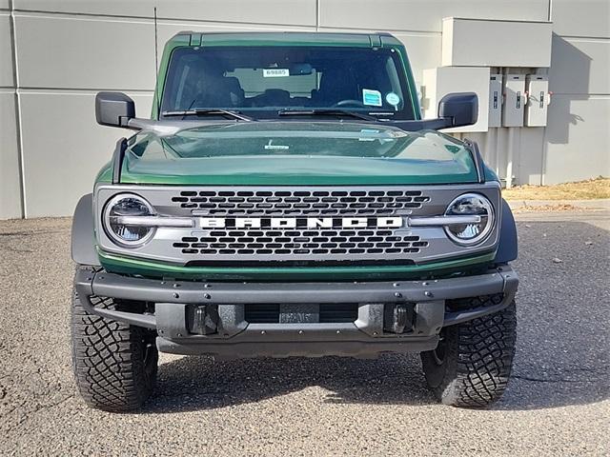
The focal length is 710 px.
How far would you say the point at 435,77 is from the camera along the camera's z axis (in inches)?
453

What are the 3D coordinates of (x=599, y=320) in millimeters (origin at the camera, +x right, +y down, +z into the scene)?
(2223, 695, 5379)

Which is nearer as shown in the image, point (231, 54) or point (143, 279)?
point (143, 279)

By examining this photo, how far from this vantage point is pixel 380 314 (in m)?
2.96

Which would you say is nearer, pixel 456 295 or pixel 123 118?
pixel 456 295

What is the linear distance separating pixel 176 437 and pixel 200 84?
2202 millimetres

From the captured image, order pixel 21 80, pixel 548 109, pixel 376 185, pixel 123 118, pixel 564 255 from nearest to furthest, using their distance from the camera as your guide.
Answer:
pixel 376 185 < pixel 123 118 < pixel 564 255 < pixel 21 80 < pixel 548 109

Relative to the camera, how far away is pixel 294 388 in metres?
4.02

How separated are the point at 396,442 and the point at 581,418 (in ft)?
3.35

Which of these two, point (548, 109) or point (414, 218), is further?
point (548, 109)

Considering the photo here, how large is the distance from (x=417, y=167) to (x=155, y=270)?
121 centimetres

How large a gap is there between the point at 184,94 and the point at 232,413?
6.53 feet

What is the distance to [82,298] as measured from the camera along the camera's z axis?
311cm

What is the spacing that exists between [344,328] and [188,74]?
2273mm

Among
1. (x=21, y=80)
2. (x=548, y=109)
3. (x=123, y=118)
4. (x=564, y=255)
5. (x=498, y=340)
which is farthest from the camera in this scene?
(x=548, y=109)

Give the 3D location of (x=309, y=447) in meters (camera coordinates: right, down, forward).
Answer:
(0.02, 1.02, 3.30)

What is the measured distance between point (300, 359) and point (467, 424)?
1.27m

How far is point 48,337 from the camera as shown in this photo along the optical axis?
4.96m

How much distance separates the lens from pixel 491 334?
137 inches

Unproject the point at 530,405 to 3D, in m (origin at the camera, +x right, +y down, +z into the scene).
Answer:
(1.20, 0.95, 3.80)

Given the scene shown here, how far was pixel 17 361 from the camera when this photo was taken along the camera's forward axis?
444 centimetres

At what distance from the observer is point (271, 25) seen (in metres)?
10.9

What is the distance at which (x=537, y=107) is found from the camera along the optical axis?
12.6 metres
